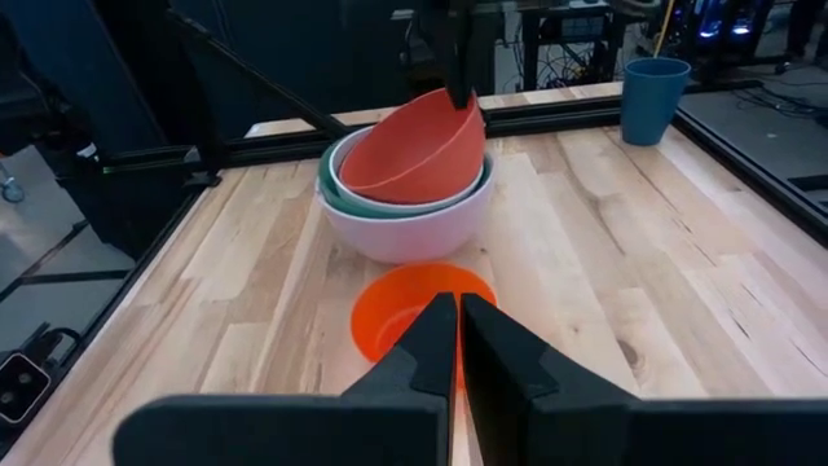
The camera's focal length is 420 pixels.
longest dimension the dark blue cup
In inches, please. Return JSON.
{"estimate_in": 4.7}
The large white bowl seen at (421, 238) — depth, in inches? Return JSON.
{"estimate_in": 14.8}
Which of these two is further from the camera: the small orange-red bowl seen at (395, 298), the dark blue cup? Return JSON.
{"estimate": "dark blue cup"}
